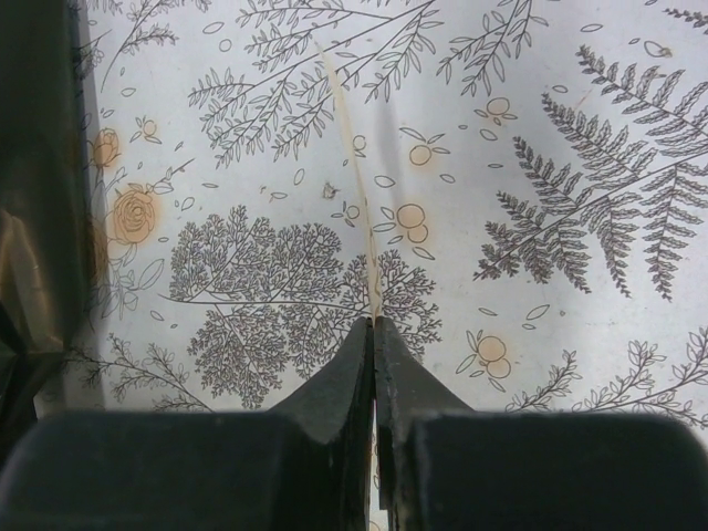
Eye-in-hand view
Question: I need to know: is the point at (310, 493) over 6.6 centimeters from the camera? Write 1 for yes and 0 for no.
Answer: 0

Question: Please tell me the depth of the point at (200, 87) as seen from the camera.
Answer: 22.6 centimeters.

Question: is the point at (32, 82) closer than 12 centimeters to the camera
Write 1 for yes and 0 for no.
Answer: 0

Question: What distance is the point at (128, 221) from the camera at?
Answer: 24.2 centimeters.

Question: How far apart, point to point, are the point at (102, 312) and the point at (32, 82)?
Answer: 11.3 centimeters.

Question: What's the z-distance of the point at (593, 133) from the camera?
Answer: 16.4 centimeters.

